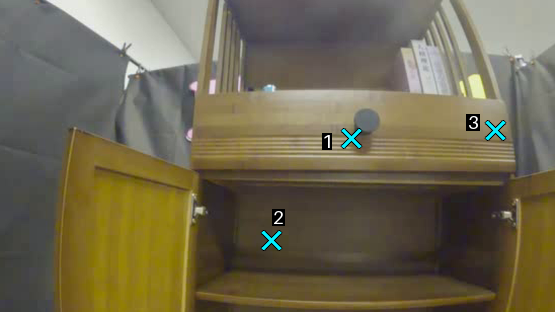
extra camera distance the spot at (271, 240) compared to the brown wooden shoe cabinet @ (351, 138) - 275 mm
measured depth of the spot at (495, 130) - 402 mm
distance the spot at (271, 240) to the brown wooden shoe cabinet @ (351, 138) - 374 mm
